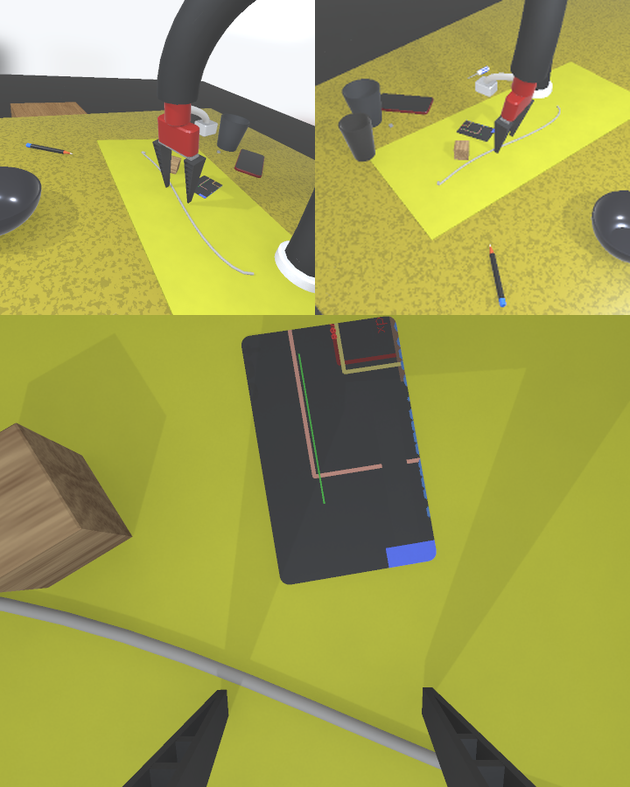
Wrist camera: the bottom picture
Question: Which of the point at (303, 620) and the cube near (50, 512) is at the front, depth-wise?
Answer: the cube near (50, 512)

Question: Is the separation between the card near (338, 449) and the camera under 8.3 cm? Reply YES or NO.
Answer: NO

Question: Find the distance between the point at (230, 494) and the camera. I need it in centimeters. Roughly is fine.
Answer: 13 cm

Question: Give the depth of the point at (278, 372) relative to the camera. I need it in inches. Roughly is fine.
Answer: 5 in

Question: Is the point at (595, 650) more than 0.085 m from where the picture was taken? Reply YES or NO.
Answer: YES

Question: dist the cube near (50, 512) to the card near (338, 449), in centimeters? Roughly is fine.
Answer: 9 cm

